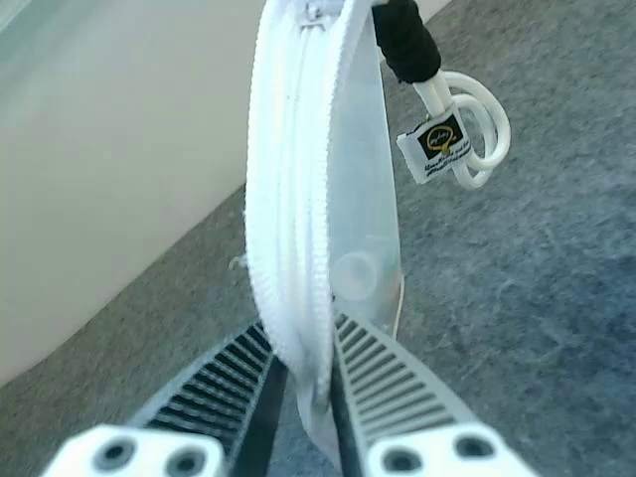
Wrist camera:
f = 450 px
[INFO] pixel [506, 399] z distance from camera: 258 mm
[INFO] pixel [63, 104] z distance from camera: 419 mm
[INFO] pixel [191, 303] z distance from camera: 469 mm
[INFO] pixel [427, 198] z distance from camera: 369 mm
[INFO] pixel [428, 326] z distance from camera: 309 mm
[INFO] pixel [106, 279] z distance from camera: 558 mm
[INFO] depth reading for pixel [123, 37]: 406 mm
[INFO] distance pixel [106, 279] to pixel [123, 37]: 290 mm
